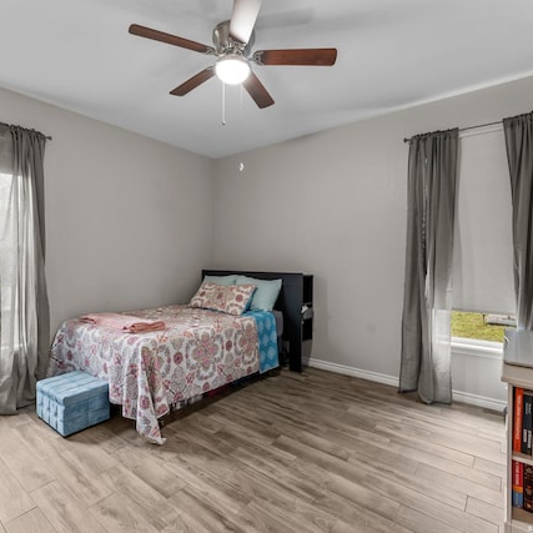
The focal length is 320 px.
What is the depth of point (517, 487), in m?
1.383
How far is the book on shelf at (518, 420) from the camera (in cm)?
137.1
